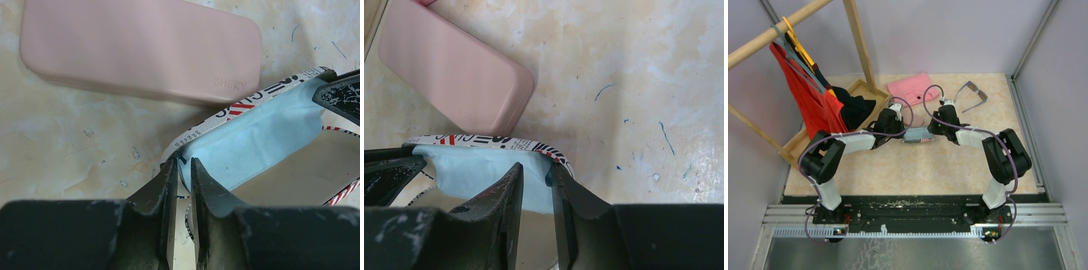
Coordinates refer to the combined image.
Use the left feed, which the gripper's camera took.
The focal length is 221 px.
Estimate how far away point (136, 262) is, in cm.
4.8
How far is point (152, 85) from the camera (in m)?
0.148
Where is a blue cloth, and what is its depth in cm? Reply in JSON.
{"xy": [253, 141], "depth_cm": 18.1}
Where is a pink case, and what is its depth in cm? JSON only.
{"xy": [140, 45], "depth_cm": 14.6}
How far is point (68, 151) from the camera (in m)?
0.162
